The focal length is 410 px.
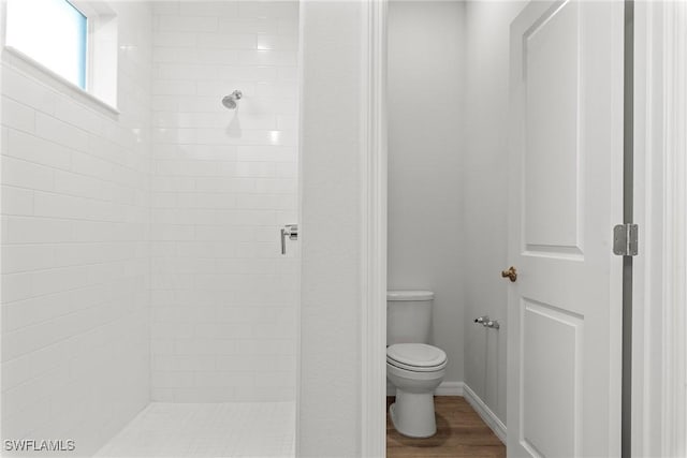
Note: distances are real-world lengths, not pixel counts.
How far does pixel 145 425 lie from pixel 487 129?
2.49m

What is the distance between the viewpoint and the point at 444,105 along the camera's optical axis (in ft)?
9.03

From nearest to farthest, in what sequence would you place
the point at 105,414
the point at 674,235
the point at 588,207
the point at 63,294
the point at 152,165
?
the point at 674,235 → the point at 588,207 → the point at 63,294 → the point at 105,414 → the point at 152,165

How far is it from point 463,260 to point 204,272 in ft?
5.39

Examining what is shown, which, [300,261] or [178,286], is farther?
[178,286]

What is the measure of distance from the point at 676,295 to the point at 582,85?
661 millimetres

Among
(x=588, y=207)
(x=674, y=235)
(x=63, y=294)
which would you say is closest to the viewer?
(x=674, y=235)

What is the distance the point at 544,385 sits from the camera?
145 cm

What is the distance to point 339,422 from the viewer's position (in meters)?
1.13

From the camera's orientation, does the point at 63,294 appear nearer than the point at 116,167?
Yes

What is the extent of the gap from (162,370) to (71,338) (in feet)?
2.76

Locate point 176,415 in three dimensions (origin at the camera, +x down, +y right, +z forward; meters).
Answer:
(1.05, -0.94, 2.33)

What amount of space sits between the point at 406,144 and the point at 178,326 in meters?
1.83

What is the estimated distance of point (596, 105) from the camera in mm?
1221

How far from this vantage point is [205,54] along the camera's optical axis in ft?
8.16

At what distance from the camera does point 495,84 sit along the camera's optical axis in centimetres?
228

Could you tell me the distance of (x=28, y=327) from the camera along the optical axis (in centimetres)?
149

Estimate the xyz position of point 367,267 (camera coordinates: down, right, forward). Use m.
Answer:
(0.10, 0.07, 1.12)

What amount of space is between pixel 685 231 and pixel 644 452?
60cm

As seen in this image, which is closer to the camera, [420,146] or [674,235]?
[674,235]

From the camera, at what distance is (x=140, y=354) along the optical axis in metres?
2.35

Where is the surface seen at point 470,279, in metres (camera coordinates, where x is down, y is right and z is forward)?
(0.32, 0.80, 2.60)

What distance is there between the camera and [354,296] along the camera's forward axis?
1.13 meters
